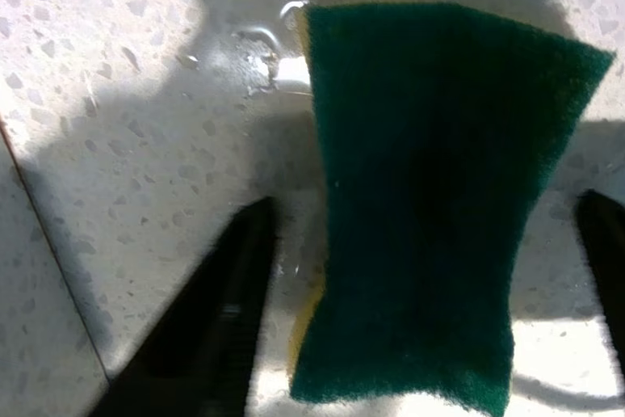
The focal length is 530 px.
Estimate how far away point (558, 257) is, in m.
0.14
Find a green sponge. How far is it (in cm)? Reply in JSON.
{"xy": [452, 91], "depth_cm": 10.4}
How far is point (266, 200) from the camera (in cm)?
12.9
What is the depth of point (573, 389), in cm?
15.8
